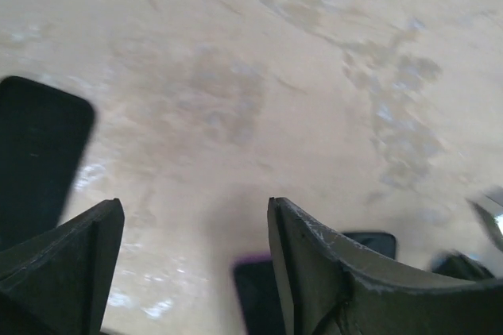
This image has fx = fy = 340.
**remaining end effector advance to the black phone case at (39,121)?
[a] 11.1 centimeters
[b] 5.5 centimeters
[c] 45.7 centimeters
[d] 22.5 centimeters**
a

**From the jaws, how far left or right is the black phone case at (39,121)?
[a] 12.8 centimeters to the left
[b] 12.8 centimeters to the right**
a

